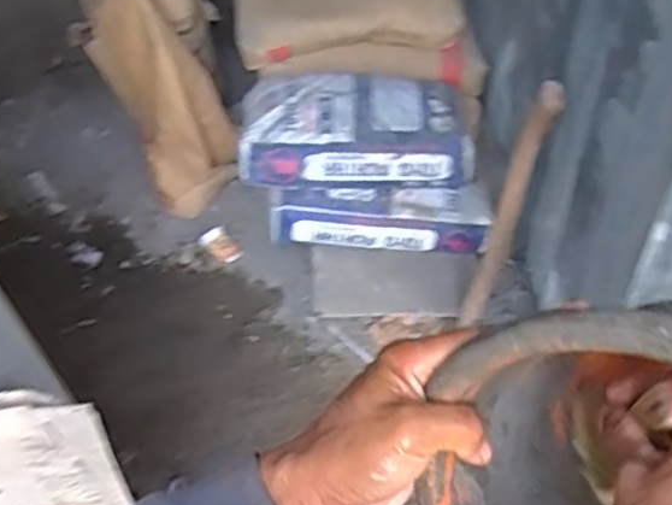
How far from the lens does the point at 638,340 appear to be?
324 mm

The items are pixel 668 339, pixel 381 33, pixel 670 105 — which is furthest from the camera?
pixel 381 33

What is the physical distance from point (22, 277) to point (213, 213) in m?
0.539

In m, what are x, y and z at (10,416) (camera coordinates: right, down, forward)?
(-0.469, 0.236, 1.085)

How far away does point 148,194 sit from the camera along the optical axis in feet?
7.109

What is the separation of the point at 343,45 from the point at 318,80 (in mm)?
141

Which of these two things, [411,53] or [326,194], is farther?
[411,53]

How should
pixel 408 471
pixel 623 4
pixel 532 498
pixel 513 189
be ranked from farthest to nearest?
pixel 513 189 → pixel 623 4 → pixel 532 498 → pixel 408 471

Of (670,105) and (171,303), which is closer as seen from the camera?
(670,105)

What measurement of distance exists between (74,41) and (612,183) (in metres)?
2.204

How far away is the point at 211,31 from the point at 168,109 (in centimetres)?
34.3

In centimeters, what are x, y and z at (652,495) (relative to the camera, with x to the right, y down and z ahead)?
(15.0, 11.6, 35.2)

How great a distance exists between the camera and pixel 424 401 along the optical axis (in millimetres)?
390

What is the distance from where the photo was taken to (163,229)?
214.2 cm

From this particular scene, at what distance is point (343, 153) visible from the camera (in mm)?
1704

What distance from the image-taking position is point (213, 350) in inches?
72.05

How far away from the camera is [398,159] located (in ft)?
5.583

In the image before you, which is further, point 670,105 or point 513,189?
point 513,189

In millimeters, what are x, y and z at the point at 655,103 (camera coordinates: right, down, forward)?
(382, -178, 898)

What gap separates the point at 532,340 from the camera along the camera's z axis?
0.355 m

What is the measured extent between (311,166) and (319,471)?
1.363 m

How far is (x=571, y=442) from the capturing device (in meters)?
0.494

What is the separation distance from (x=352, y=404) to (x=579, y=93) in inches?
36.37
